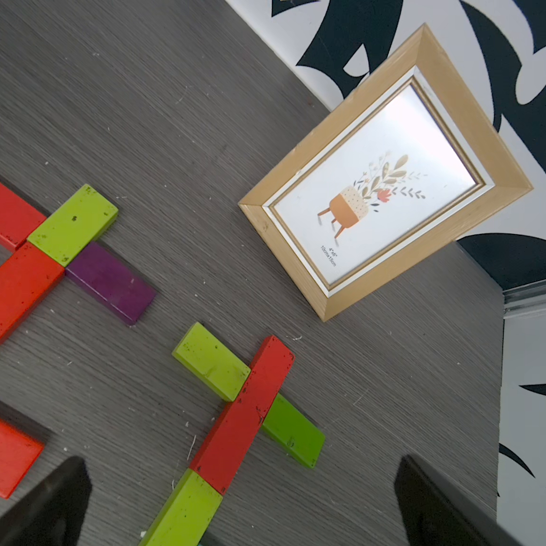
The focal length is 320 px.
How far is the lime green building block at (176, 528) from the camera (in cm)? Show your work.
True size ≈ 3.2 cm
Edges: (157, 516), (198, 542)
Apparent size = √((198 - 157)² + (542 - 516)²) = 49 px
Depth = focal length · true size / apparent size = 320 · 3.2 / 49 = 20.9 cm
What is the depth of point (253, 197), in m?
0.308
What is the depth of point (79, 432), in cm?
21.2
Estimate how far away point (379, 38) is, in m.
0.400
